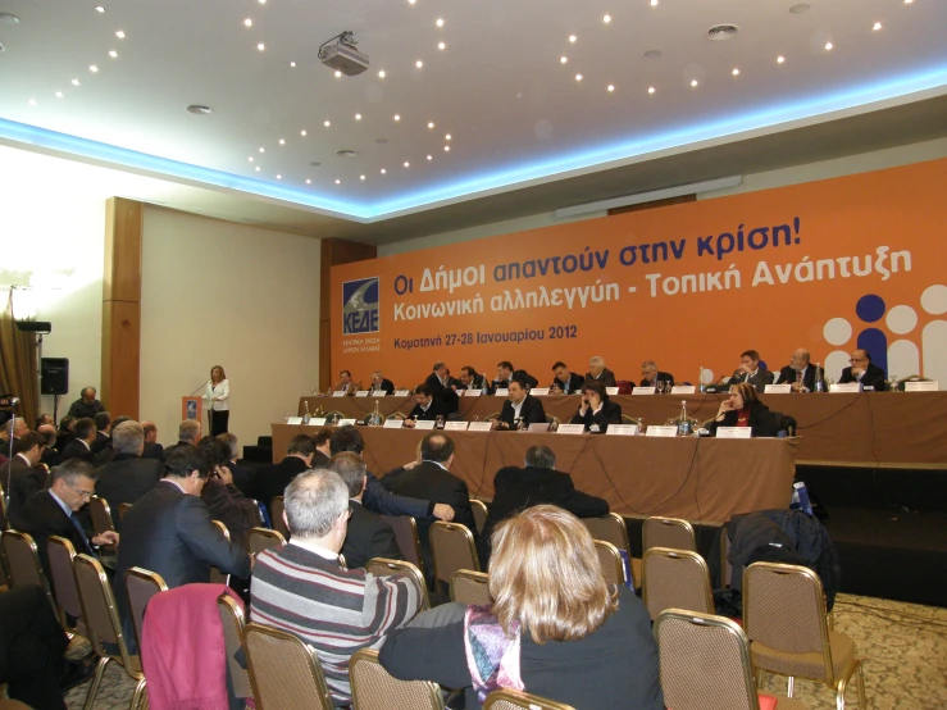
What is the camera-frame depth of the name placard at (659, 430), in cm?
542.4
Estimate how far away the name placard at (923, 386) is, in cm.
587.9
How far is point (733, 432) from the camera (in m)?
5.00
